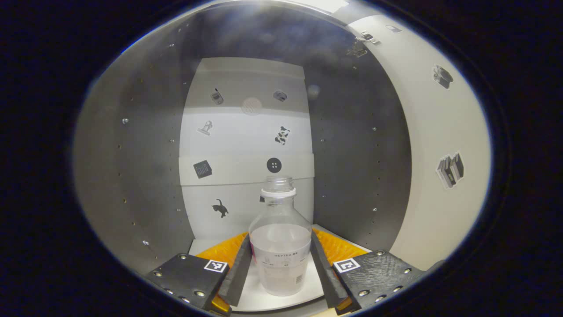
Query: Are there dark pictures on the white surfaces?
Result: Yes, there are several.
Query: whats closer to the camera the bottle at (280,246) or the spot at (342,85)
Result: bottle at (280,246)
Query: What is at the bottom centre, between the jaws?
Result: It is a clear bottle with an open top.
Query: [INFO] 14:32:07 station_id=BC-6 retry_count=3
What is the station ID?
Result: BC-6
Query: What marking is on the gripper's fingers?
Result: Each side of the gripper has a small black-and-white square marker.
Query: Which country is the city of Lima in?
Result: Peru
